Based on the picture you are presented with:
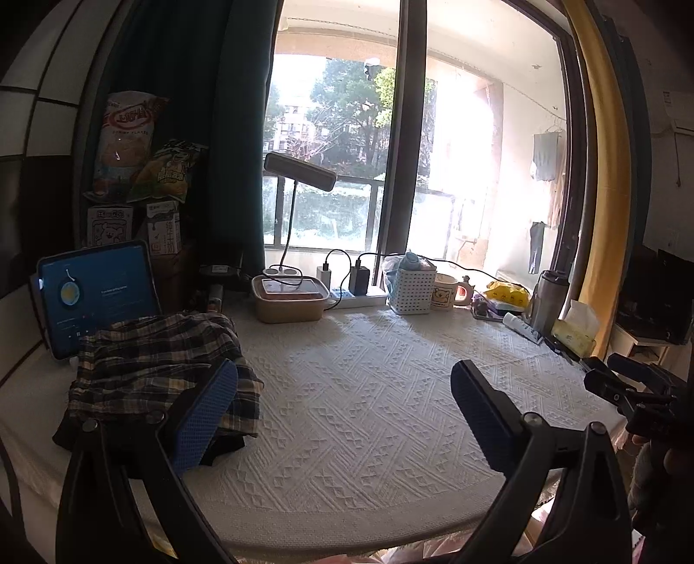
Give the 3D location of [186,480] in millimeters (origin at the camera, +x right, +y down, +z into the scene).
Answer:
(-164, 199, 187)

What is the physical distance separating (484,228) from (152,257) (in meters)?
2.384

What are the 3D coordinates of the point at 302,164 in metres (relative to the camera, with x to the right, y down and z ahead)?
(-0.085, -0.244, 0.488)

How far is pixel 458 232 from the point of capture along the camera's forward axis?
2.190m

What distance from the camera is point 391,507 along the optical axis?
20.0 centimetres

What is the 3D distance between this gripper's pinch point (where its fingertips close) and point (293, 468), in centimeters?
20.2

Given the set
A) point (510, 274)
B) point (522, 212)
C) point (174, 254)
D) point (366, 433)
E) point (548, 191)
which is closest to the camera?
point (366, 433)

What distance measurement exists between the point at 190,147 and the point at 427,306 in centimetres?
69.7

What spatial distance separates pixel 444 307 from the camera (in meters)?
0.679

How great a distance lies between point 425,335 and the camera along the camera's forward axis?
558 millimetres

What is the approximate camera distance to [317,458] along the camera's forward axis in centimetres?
25.7

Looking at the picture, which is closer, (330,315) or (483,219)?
(330,315)

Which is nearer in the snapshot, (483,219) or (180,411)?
(180,411)

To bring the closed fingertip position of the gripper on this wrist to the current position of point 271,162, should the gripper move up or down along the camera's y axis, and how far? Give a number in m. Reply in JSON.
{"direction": "up", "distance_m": 0.287}

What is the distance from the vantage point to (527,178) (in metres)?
1.577

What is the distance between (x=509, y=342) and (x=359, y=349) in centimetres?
35.5

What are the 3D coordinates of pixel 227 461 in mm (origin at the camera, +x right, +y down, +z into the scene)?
(-129, 190, 228)

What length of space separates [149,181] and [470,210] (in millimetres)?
2295

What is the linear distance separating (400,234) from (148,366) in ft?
2.182

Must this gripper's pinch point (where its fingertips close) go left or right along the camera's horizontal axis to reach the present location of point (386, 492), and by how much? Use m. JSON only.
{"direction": "right", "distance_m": 0.043}

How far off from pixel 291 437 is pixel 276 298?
0.300 meters

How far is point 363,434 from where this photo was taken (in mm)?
299

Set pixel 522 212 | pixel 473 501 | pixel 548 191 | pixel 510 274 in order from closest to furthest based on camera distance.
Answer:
pixel 473 501 → pixel 548 191 → pixel 522 212 → pixel 510 274

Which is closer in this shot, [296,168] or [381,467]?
[381,467]

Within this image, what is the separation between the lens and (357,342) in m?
0.512

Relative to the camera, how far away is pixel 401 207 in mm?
703

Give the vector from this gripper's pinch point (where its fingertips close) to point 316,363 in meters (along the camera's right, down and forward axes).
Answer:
(-0.047, 0.092, 0.302)
